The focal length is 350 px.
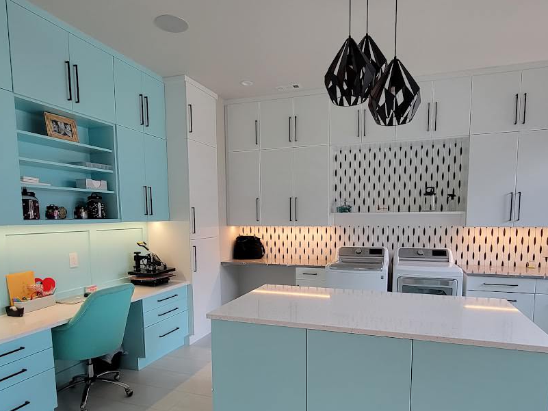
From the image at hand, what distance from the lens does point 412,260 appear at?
369 cm

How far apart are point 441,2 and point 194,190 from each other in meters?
2.68

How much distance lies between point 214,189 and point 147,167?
86cm

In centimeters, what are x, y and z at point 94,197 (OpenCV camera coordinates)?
(-155, -4, 318)

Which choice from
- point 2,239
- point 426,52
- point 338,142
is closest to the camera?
point 2,239

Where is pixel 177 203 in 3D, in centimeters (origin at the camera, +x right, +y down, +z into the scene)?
(-100, 1, 380)

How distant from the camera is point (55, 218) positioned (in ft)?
9.26

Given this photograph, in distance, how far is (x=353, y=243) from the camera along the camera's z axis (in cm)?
423

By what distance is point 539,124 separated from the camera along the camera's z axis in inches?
133

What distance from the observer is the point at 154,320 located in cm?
322

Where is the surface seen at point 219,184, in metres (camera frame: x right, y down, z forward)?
(-0.65, -0.22, 4.42)

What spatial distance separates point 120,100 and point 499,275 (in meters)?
3.81

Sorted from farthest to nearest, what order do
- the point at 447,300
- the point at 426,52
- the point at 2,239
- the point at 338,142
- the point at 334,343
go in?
the point at 338,142 > the point at 426,52 > the point at 2,239 > the point at 447,300 > the point at 334,343

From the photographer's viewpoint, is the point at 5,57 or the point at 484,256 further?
the point at 484,256

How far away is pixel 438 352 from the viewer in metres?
1.56

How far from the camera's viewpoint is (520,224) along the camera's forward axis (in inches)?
134

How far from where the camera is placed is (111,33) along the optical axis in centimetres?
296

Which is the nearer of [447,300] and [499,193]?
[447,300]

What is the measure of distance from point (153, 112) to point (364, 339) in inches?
120

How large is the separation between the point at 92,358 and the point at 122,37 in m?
2.51

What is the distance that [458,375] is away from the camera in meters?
1.52

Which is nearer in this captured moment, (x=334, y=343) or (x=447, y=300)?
(x=334, y=343)

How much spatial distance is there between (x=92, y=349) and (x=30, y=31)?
2190 mm
